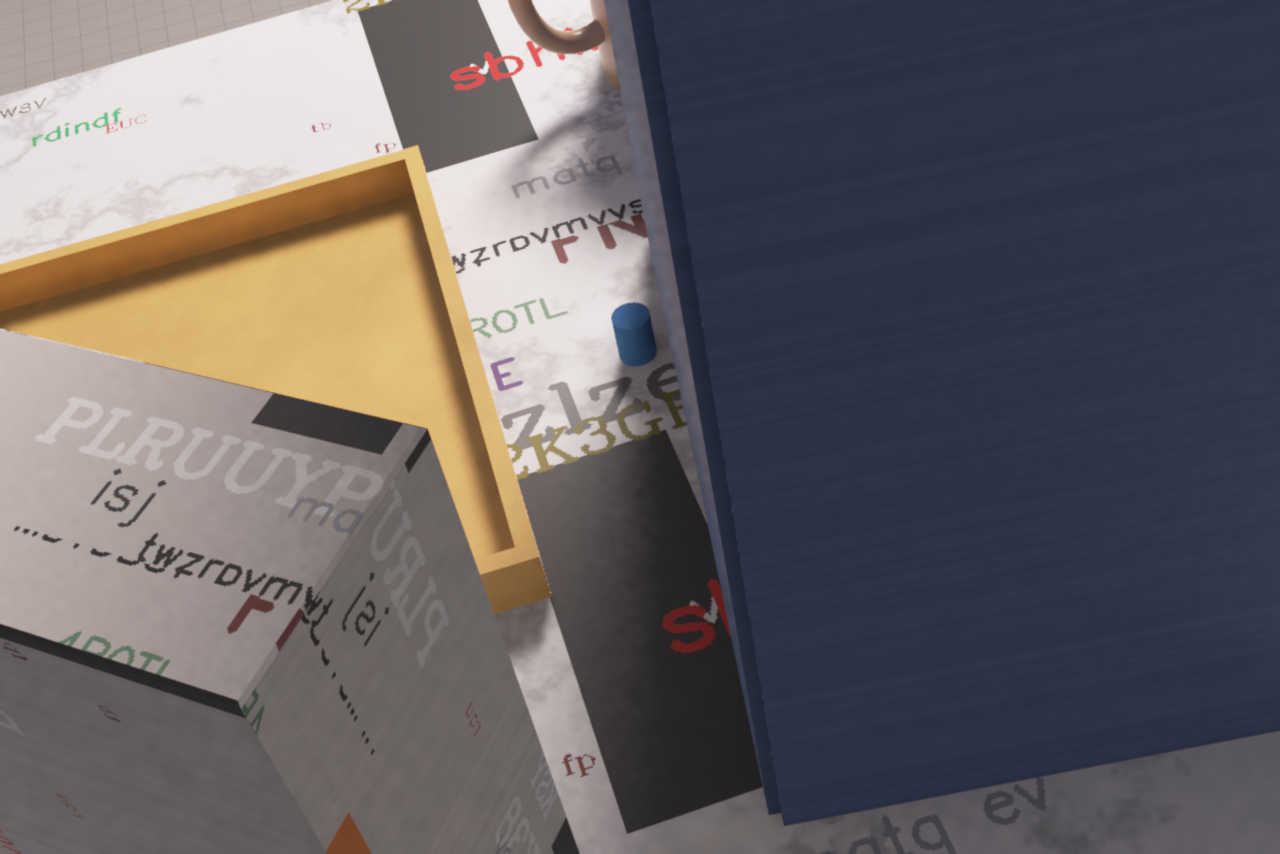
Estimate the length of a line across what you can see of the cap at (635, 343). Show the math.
Actual size: about 2.3 cm
Edges: (627, 303), (640, 365)
Size in the image = sqrt((640 - 627)^2 + (365 - 303)^2) = 63 px
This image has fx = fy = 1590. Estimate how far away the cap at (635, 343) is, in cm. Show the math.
Depth = focal length * actual size / size in the image = 1590 * 2.3 / 63 = 58.0 cm
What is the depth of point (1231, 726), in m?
0.436
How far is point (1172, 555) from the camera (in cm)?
37.6
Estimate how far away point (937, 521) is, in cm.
35.5
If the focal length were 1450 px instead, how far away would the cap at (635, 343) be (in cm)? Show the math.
Depth = focal length * actual size / size in the image = 1450 * 2.3 / 63 = 52.9 cm
